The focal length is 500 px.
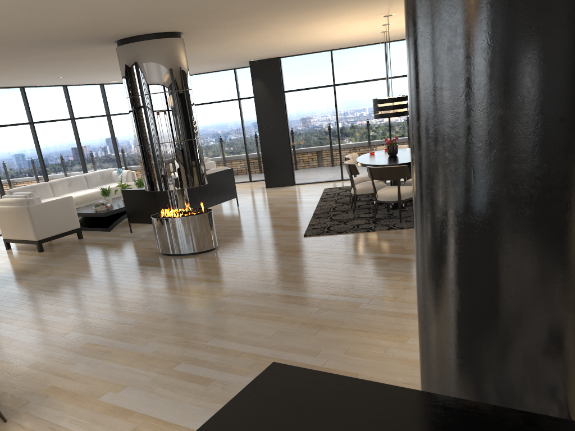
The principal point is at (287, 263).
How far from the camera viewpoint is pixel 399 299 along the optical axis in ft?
14.4

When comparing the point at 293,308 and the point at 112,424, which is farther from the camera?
the point at 293,308

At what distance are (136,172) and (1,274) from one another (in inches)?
243

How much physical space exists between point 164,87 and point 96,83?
20.6 ft

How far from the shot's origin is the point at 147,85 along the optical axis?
19.7 ft

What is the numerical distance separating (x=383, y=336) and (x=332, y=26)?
201 inches

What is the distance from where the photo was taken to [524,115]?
177 cm

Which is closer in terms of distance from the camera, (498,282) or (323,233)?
(498,282)

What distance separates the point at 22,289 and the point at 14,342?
1777mm

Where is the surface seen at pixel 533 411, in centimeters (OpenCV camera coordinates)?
(107, 64, 214)

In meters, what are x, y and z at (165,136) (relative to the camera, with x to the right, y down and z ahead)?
(-1.52, -1.57, 6.16)

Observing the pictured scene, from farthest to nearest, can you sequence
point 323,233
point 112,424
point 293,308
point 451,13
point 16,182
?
1. point 16,182
2. point 323,233
3. point 293,308
4. point 112,424
5. point 451,13

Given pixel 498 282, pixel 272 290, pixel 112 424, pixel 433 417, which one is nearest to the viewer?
pixel 433 417

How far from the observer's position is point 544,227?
190 centimetres

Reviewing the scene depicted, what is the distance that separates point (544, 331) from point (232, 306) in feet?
10.2

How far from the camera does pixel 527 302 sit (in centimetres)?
199

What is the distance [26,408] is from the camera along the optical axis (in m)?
3.38

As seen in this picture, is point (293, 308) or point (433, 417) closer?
point (433, 417)

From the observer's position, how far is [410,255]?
18.1ft

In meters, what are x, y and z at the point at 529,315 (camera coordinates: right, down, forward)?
(0.98, 0.21, 2.01)

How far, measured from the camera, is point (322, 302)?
4.55 metres

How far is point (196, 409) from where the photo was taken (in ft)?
10.3

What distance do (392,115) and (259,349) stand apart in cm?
439
